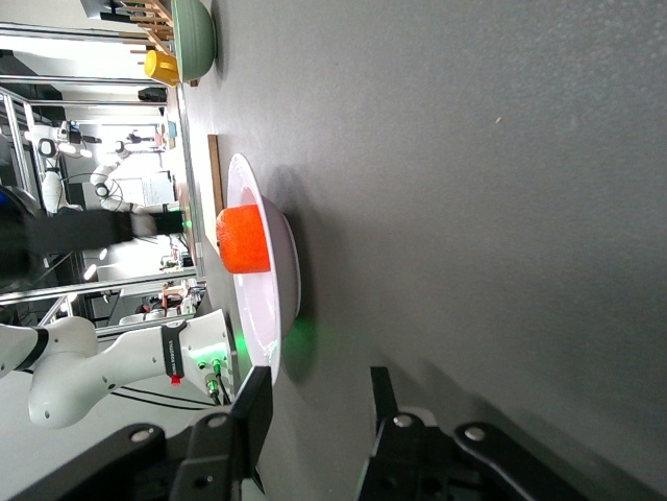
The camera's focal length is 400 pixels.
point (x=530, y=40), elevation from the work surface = 0.0 centimetres.
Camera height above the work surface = 10.1 centimetres.
